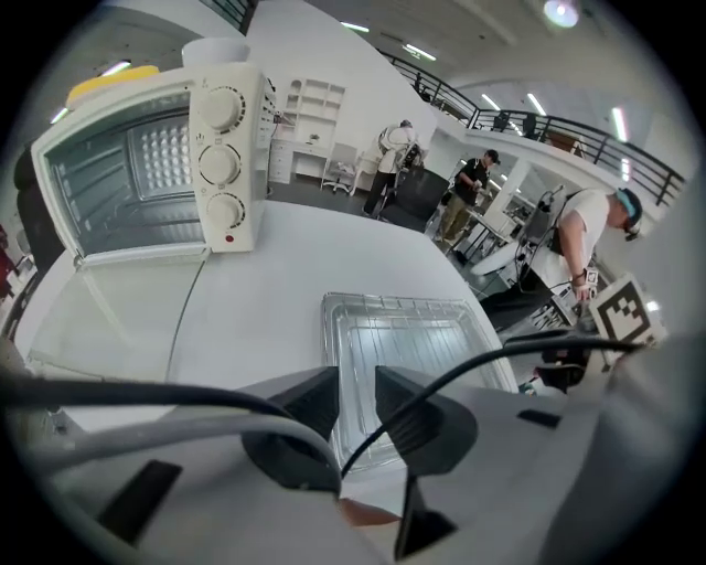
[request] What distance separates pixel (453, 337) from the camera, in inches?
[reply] roughly 10.9 inches
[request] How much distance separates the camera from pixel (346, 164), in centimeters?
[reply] roughly 273.9 centimeters
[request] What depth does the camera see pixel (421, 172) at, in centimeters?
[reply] roughly 152.0 centimeters
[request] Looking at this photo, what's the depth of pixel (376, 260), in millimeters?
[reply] roughly 372 millimeters
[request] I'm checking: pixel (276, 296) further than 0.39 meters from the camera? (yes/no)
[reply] no
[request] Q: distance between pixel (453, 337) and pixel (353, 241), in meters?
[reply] roughly 0.307 meters
